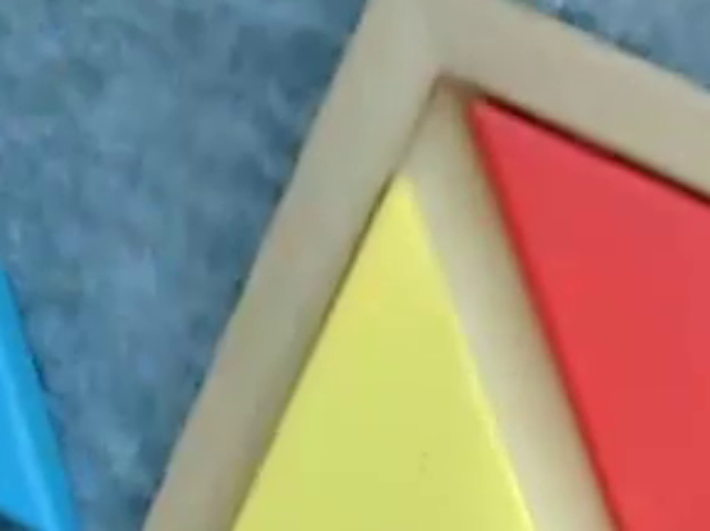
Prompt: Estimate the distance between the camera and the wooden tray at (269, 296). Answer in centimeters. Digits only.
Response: 12.4

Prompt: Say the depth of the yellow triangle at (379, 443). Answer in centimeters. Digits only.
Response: 12.1

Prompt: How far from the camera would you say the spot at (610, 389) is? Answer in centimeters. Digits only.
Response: 11.8

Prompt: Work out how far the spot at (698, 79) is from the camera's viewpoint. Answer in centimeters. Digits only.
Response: 12.8

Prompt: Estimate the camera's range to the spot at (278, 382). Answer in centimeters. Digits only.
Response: 12.4

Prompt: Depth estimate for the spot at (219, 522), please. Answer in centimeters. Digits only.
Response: 12.4

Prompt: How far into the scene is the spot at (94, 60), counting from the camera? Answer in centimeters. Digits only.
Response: 13.7

